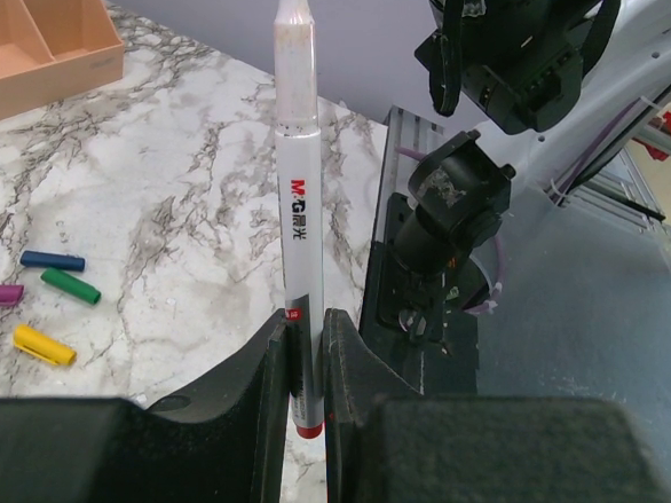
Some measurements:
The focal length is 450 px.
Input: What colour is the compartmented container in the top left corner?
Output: Orange
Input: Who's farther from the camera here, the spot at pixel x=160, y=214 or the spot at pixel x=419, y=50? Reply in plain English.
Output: The spot at pixel x=160, y=214 is the more distant one.
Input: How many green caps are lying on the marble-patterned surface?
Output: One
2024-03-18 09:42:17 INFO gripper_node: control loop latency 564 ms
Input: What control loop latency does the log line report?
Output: 564 ms
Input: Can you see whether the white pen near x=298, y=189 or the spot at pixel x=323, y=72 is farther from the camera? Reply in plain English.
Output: The spot at pixel x=323, y=72, by depth.
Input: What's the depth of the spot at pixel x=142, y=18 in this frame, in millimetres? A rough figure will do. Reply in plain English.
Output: Close to 605 millimeters.
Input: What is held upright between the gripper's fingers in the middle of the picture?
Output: It is a white marker pen with a red tip at its lower end.
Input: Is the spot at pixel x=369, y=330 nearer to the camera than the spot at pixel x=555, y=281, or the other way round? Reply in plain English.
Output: The spot at pixel x=369, y=330, I think.
